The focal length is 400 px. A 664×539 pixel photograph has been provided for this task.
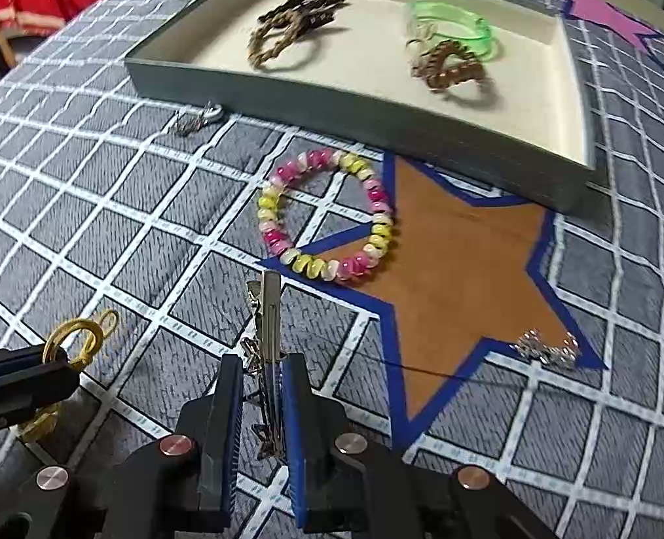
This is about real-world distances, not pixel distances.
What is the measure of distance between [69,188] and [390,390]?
219mm

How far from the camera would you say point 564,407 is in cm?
14.7

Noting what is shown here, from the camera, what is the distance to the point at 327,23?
0.288m

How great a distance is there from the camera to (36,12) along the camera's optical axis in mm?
1128

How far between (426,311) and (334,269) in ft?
0.144

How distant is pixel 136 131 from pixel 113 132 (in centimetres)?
1.9

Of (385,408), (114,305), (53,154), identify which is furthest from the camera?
(53,154)

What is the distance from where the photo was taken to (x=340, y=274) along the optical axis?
0.176 meters

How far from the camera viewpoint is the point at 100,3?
0.373 m

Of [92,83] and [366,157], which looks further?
[92,83]

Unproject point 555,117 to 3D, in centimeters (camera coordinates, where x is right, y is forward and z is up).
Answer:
(16.0, 23.6, 10.2)

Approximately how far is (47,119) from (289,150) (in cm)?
21.3

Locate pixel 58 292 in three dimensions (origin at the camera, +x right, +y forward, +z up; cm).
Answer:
(-14.1, 17.5, -1.2)

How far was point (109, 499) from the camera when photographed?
0.061 metres

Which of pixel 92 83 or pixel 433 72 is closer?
pixel 433 72

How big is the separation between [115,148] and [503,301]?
0.239m

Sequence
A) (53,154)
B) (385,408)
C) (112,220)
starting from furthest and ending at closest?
(53,154)
(112,220)
(385,408)

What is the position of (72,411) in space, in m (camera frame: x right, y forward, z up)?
(-0.113, 0.144, -0.065)

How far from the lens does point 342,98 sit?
0.194 metres

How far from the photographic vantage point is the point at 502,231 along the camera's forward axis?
0.623ft

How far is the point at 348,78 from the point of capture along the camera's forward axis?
0.247 metres

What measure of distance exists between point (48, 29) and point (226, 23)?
1668mm
